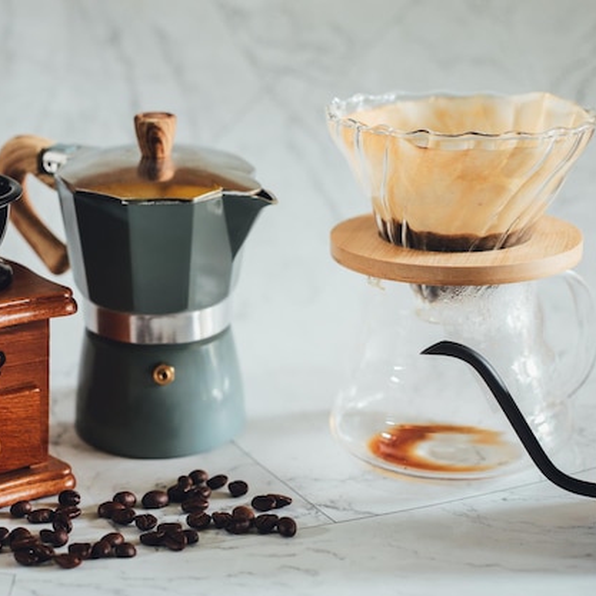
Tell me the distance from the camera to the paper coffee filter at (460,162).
0.778 m
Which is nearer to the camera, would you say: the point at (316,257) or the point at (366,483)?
the point at (366,483)
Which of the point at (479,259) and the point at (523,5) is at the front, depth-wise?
the point at (479,259)
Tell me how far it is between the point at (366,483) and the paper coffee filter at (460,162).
0.144 m
